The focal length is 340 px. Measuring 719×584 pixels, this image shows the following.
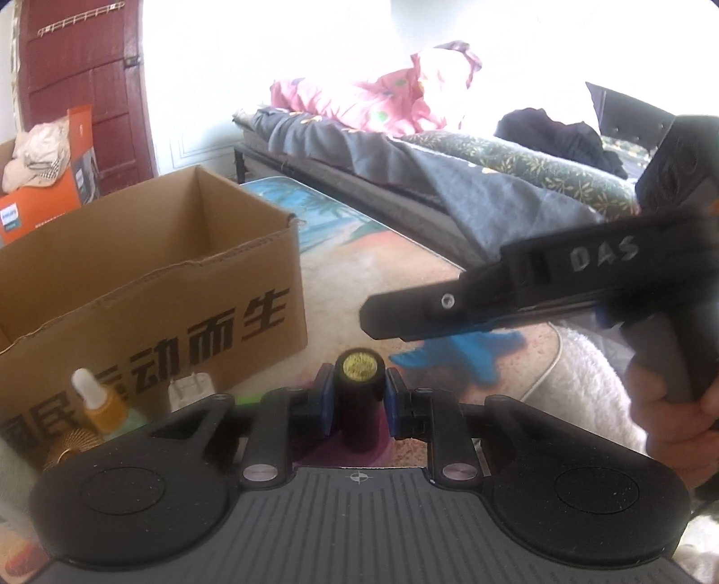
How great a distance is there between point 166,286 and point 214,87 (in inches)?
79.75

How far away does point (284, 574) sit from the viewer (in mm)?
36

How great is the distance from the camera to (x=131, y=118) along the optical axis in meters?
1.358

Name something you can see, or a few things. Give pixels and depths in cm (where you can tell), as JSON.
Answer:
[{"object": "black cylinder", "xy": [358, 407], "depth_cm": 13.1}, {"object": "white plug", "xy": [191, 389], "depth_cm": 16.6}, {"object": "bed", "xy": [404, 148], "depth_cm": 51.8}, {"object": "dropper bottle", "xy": [101, 404], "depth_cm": 11.5}, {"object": "orange carton", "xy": [45, 202]}, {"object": "gold ribbed lid", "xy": [74, 443]}]

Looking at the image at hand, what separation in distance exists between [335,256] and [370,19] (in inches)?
97.28

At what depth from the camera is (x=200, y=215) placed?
0.342 m

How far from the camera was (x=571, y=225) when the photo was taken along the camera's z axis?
0.333m

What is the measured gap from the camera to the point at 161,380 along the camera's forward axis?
6.91 inches

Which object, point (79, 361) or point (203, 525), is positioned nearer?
point (203, 525)

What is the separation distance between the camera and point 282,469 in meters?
0.061

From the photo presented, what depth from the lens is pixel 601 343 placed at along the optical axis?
26.8 cm

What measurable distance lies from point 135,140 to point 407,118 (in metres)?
1.636

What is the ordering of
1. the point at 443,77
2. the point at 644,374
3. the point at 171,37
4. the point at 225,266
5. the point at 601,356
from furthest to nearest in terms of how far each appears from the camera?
the point at 171,37, the point at 443,77, the point at 601,356, the point at 225,266, the point at 644,374

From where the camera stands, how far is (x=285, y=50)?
167.8 centimetres

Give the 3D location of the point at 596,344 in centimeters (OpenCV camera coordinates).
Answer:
(22.7, 4.6, 26.8)

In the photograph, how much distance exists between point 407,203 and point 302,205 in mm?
161

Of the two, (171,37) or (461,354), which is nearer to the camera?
(461,354)

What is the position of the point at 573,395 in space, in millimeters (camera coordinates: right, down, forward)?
(170, 79, 224)
